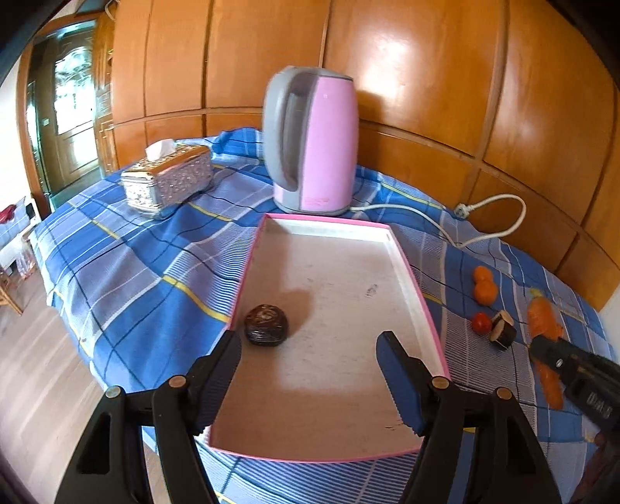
### How far into the scene is the spot at <318, 141>, counting from the camera?
The range from the camera to the spot at <318, 141> is 30.5 cm.

### Given the spot at <393, 103> and the spot at <298, 142>, return the one farther from the camera.
Checking the spot at <393, 103> against the spot at <298, 142>, the farther from the camera turns out to be the spot at <393, 103>.

### Report the depth value at the spot at <369, 333>.
The camera depth at the spot at <369, 333> is 23.1 cm.

### How far back from the lens is the spot at <251, 152>?
Measured from the camera, the spot at <251, 152> is 59.4 cm away.

### Do you think the spot at <249, 424> or the spot at <259, 92> is closer to the camera?
Checking the spot at <249, 424> against the spot at <259, 92>, the one with less depth is the spot at <249, 424>.

